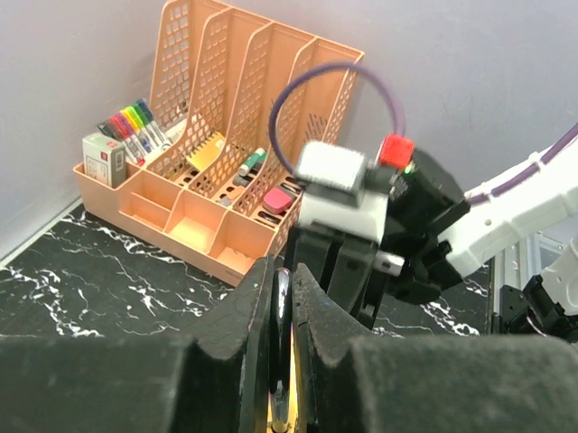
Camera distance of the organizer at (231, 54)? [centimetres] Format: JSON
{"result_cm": 71.3}
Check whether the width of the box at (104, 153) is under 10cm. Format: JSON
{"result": true}
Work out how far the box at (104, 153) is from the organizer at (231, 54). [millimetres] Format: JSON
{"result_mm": 297}
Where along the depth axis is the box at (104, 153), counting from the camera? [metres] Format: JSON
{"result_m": 0.584}
